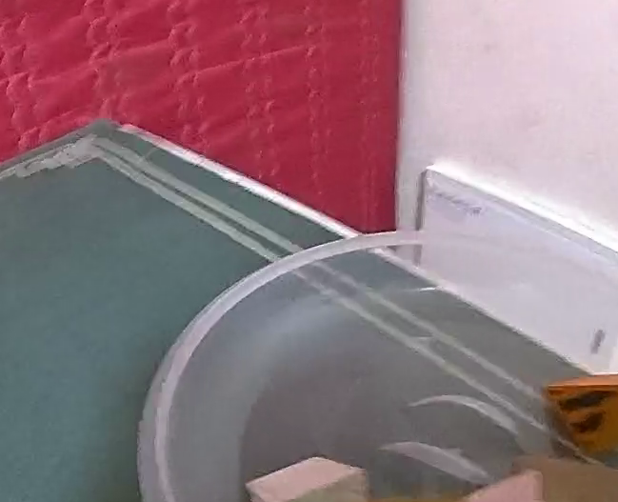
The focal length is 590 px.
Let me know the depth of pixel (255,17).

Roughly 726 millimeters

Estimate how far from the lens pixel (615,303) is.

Roughly 246 millimeters

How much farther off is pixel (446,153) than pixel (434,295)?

Roughly 665 millimeters

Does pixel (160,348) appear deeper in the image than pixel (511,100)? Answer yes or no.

No

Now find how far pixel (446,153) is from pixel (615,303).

Roughly 744 millimeters

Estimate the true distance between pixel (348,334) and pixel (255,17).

Roughly 575 millimeters

